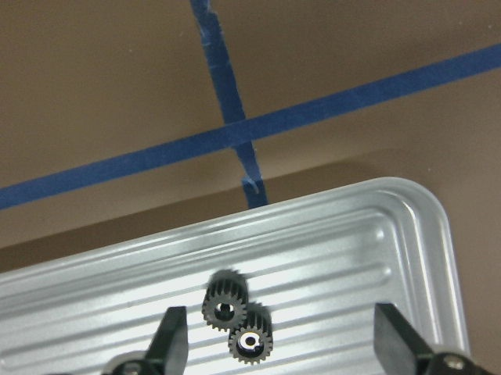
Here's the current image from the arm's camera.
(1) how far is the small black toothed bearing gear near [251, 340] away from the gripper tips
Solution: 0.024 m
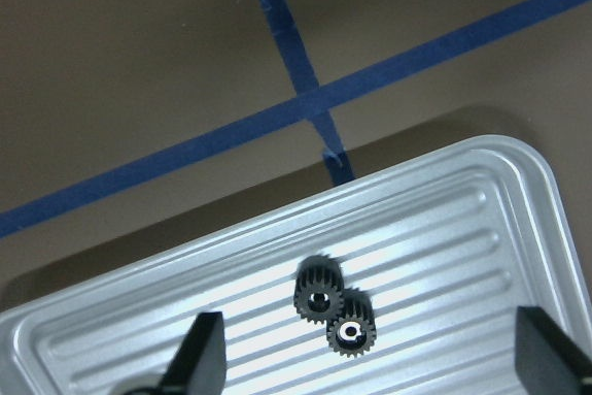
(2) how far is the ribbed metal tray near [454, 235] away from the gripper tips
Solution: 0.066 m
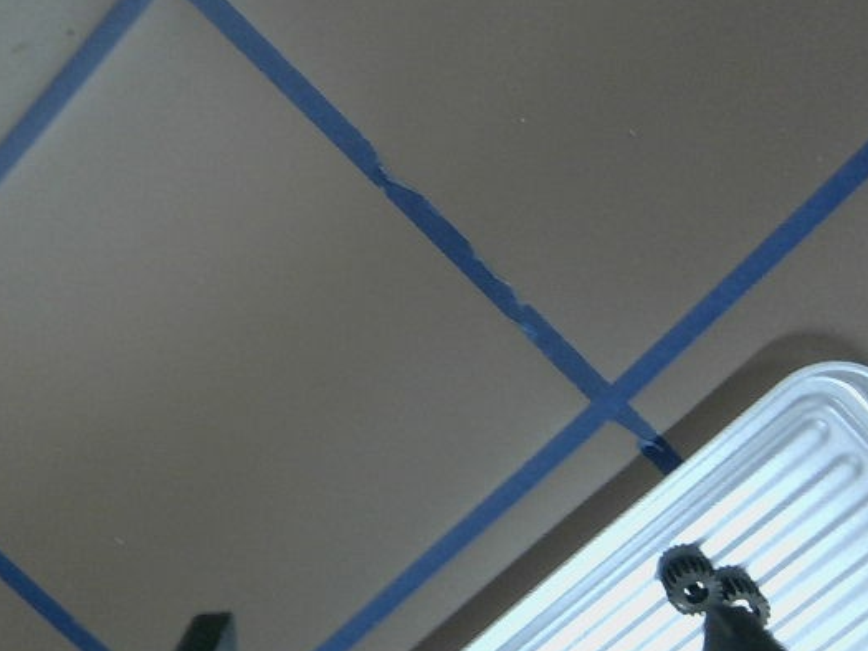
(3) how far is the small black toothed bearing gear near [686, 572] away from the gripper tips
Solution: 0.175 m
